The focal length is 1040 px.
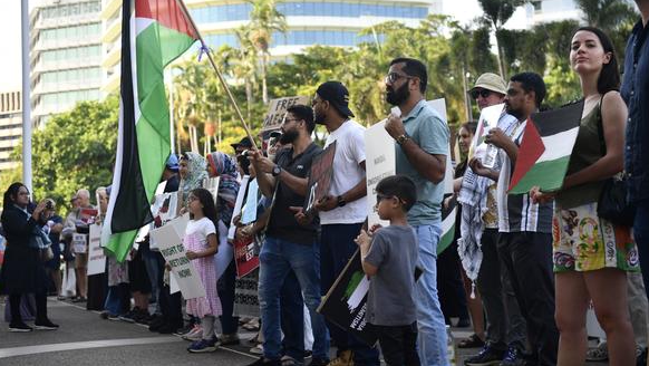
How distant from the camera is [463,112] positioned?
61808mm

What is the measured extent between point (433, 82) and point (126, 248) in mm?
52427

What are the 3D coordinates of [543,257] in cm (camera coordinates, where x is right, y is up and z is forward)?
(142, -48, 676)

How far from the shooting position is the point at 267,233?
26.5ft

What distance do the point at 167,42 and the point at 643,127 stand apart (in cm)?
656

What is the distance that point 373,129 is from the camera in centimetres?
668

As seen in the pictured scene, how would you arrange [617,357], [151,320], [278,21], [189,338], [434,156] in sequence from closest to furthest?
[617,357] < [434,156] < [189,338] < [151,320] < [278,21]

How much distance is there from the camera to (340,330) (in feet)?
24.7

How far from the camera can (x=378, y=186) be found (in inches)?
243

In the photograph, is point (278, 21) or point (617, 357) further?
point (278, 21)

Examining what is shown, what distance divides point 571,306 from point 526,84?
228 cm

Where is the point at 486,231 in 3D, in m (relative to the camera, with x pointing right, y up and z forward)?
(1.27, -0.38, 8.15)

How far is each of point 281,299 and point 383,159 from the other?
2287 mm

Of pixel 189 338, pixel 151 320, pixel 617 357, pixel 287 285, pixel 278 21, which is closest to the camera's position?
pixel 617 357

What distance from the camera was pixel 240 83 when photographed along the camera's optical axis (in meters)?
79.9

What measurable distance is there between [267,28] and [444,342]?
68.7 m

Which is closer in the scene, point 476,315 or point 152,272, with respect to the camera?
point 476,315

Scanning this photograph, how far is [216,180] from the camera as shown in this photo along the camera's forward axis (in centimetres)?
1112

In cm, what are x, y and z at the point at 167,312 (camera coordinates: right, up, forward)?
(-177, -147, 1179)

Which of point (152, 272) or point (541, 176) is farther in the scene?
point (152, 272)

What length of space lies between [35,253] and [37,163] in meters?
68.4

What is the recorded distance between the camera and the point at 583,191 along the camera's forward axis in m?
5.26

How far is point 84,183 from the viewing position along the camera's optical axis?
256ft
